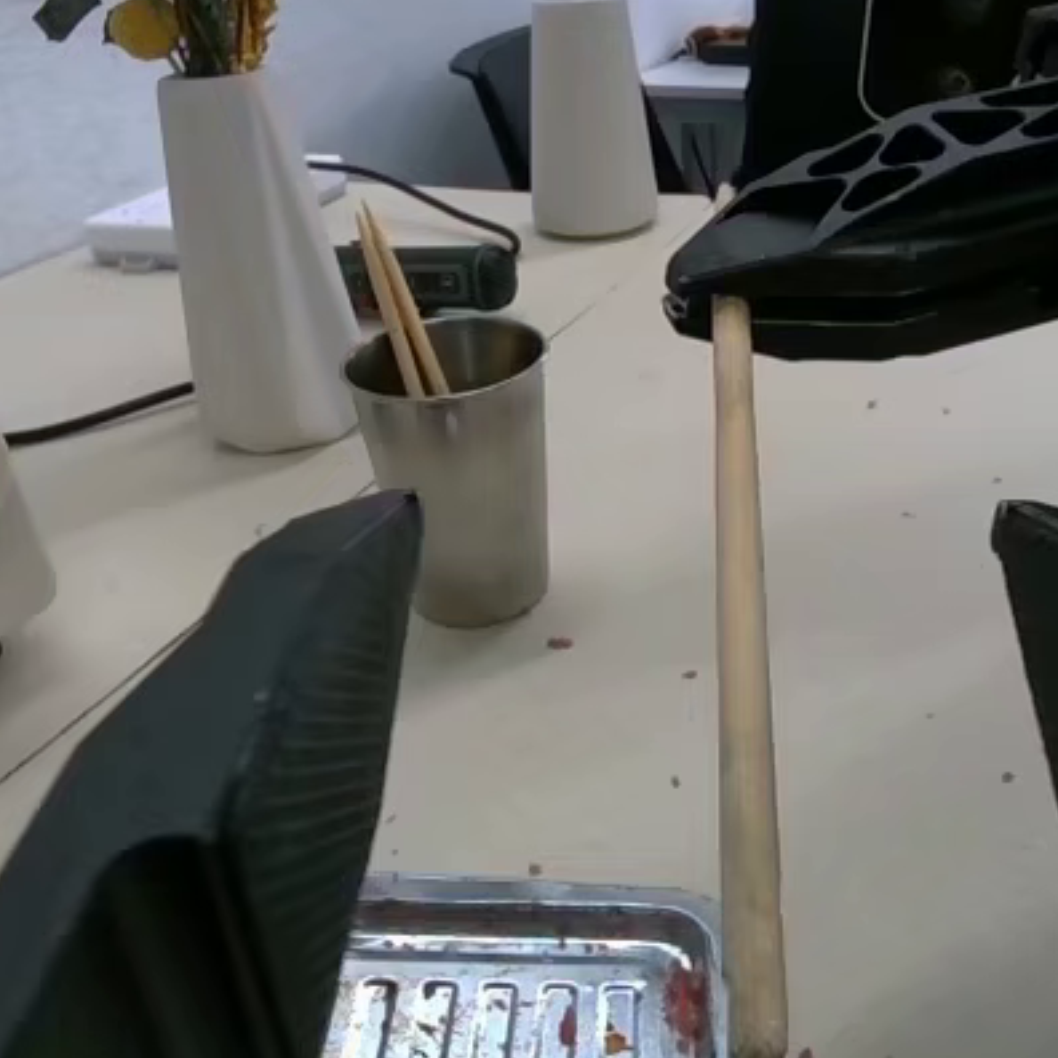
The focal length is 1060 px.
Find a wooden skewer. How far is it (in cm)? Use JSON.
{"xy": [754, 965], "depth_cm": 7.7}
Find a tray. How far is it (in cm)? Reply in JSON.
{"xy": [487, 992], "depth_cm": 22.0}
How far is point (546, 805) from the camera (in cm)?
27.0
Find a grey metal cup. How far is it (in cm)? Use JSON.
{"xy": [463, 450], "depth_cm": 32.5}
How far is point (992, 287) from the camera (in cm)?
14.2
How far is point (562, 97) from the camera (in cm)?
71.2
